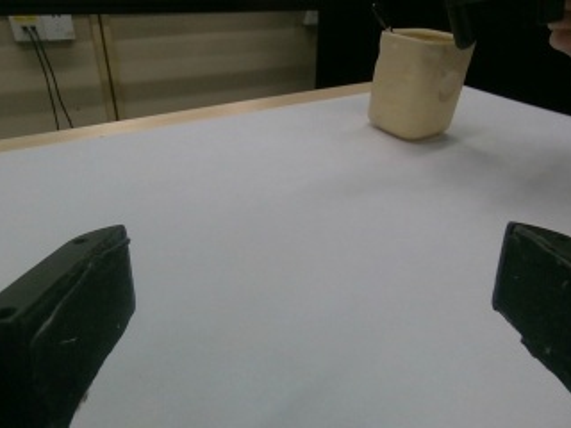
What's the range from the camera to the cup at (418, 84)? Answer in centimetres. around 41.7 centimetres
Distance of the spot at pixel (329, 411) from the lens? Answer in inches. around 7.0 inches
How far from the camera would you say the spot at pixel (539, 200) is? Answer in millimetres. around 360 millimetres
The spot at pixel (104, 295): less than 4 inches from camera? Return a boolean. true
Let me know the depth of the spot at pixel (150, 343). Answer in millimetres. around 201 millimetres
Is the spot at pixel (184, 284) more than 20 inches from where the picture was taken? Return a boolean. false
